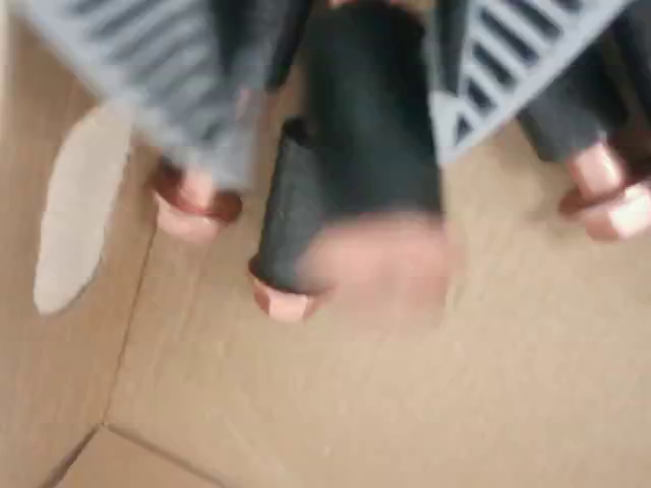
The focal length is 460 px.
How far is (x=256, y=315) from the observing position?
158 millimetres

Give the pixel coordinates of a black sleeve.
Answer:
(371,122)
